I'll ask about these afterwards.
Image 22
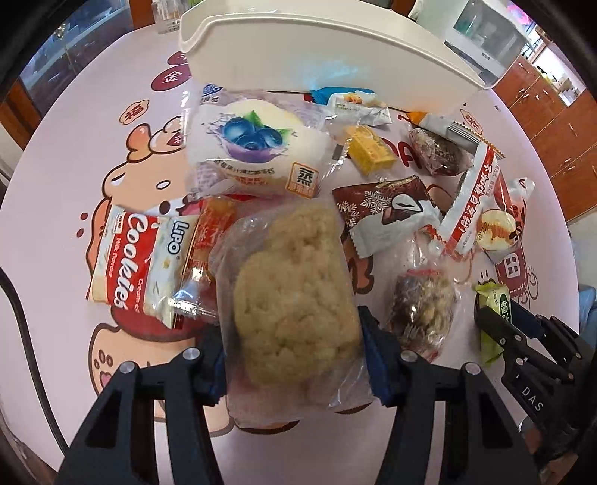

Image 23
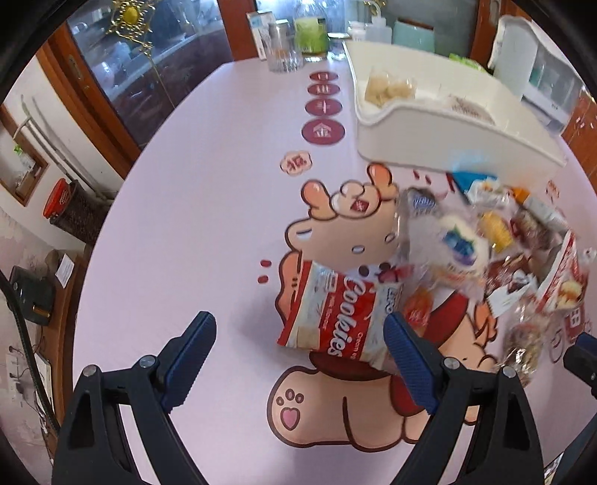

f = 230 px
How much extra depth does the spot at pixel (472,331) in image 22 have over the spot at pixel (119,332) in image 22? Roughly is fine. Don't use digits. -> Thirty-five millimetres
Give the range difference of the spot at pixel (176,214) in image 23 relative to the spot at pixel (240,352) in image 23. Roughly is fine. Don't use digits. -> Sixty-six millimetres
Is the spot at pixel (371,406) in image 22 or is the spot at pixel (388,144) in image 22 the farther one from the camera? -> The spot at pixel (388,144) in image 22
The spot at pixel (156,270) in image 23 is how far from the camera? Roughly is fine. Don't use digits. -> Two hundred six millimetres
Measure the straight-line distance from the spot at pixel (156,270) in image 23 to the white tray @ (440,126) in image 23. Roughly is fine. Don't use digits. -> Three hundred fourteen millimetres
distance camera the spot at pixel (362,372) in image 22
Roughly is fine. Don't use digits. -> Eighty-seven millimetres
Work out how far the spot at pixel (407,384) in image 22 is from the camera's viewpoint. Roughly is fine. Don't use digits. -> Sixty-two millimetres
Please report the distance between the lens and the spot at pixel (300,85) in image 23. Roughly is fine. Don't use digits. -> Three hundred thirty-one millimetres
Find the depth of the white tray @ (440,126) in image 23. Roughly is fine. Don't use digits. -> One hundred fifty-nine millimetres
